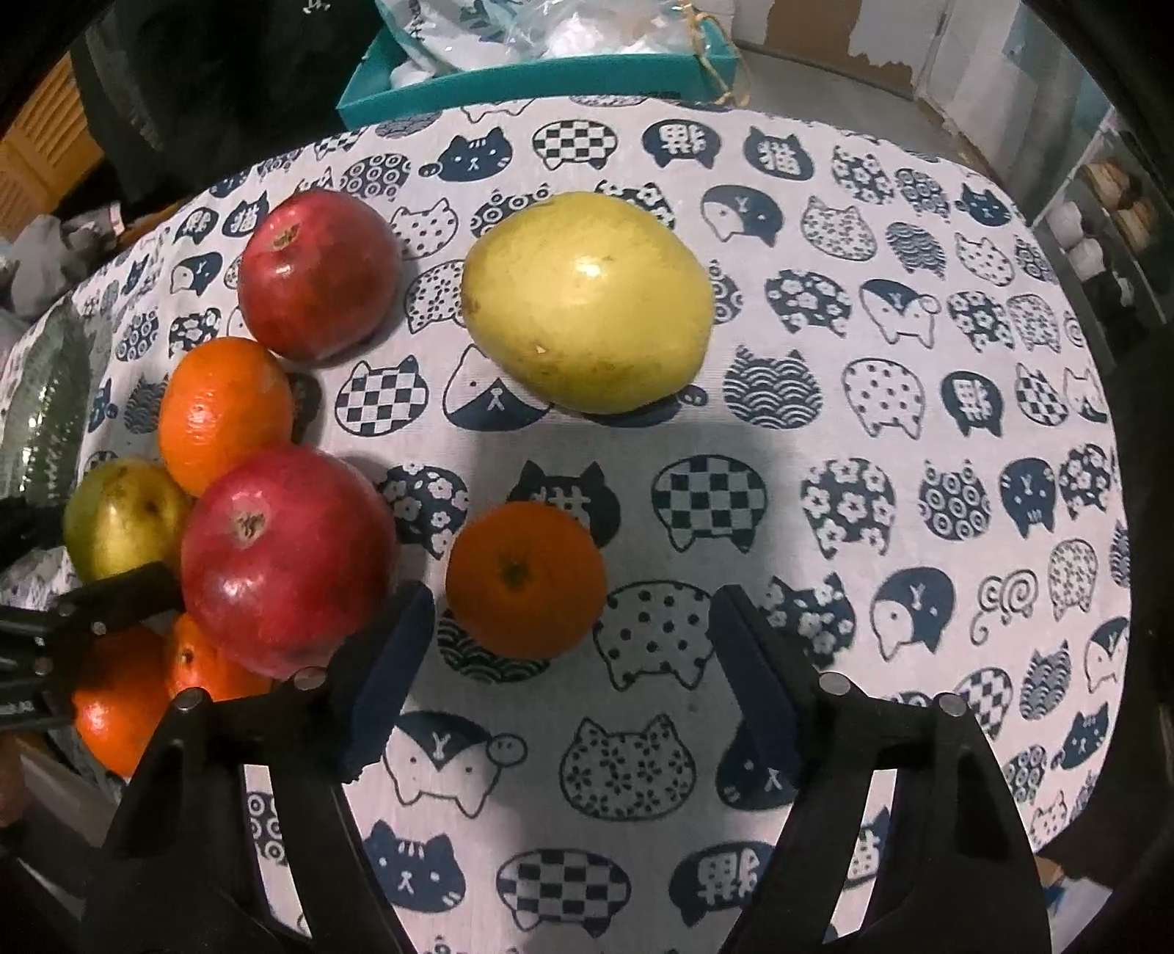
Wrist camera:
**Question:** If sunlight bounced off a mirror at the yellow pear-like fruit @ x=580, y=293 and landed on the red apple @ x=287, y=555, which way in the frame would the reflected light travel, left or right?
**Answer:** left

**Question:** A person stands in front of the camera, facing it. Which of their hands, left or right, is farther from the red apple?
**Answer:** left

